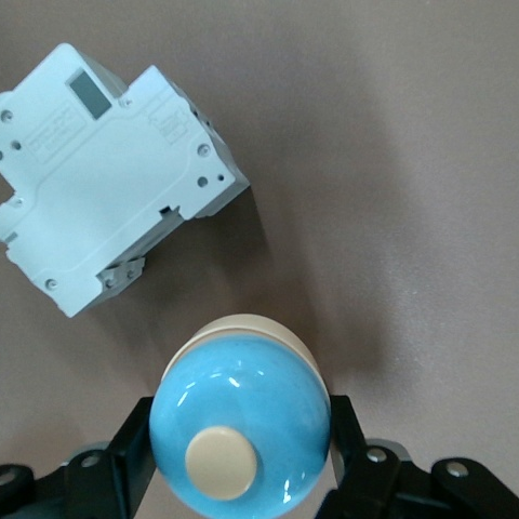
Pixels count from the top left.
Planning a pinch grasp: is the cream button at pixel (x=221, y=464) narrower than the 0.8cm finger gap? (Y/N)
N
